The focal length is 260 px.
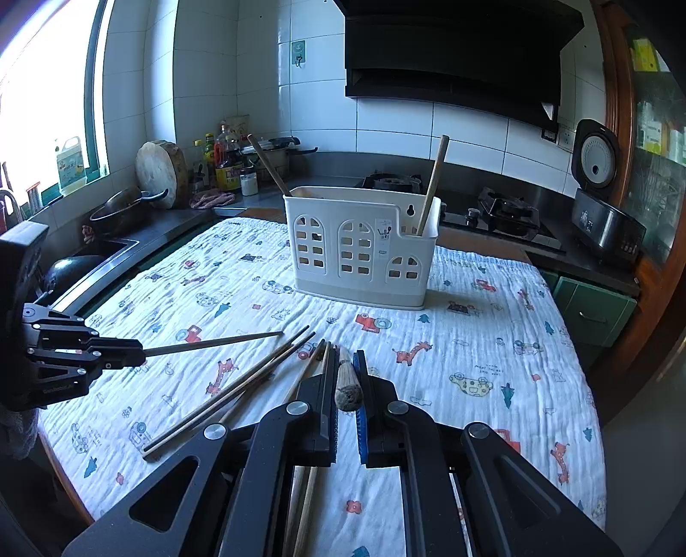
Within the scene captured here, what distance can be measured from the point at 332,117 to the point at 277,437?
1.257 m

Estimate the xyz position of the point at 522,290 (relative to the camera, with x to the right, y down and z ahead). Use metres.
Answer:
(0.317, -0.002, 0.387)

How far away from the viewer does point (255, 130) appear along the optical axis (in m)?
1.138

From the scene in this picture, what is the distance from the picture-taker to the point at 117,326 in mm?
307

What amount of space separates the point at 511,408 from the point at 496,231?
2.033 ft

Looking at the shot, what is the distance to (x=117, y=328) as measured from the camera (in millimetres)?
303

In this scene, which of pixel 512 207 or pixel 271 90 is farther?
pixel 271 90

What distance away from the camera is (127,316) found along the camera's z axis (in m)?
0.328

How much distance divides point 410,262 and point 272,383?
213mm

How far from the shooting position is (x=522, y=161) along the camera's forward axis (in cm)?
83.3

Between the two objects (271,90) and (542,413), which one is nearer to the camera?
(542,413)

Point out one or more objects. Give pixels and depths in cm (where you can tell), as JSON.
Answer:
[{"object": "rice cooker", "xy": [600, 206]}, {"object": "light wooden chopstick", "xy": [348, 386]}, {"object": "pan", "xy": [124, 206], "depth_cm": 68.2}, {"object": "gas stove", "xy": [502, 210], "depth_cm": 74.1}, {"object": "sink", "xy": [86, 266]}]

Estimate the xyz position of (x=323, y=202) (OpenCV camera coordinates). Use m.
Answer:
(-0.021, -0.104, 0.295)

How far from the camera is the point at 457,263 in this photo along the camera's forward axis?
0.460 metres

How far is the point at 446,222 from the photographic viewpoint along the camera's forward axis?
0.677 m

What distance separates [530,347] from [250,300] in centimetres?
40.1

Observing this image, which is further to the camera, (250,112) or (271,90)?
(250,112)

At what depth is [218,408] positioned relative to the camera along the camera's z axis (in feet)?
0.724
